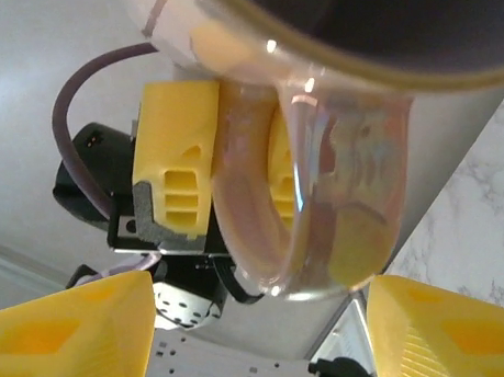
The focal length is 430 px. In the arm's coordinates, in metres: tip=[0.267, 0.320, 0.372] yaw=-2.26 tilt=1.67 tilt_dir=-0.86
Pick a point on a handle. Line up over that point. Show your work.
Handle: at (348, 135)
Where the gripper would land: right of the image
Offset right in the image ≈ 0.040 m, ignoring height (the point only appears left of the landing spot because of the viewpoint)
Offset up in the image ≈ -0.005 m
Image right, in the arm's axes = (cos(yaw), sin(yaw)) = (cos(-2.26), sin(-2.26)) = (-0.636, -0.772)
Image up, in the arm's axes = (-sin(yaw), cos(yaw)) = (0.772, -0.636)
Move = offset right × image right + offset up × image up = 0.040 × (-0.636, -0.772) + (-0.005) × (0.772, -0.636) = (-0.029, -0.028) m
Target = tip + move = (0.267, 0.320) + (-0.029, -0.028) = (0.238, 0.292) m
Length of the move = √((-0.029)² + (-0.028)²) = 0.040 m
Already lined up (within 0.02 m)? 0.040 ≥ 0.02, so no
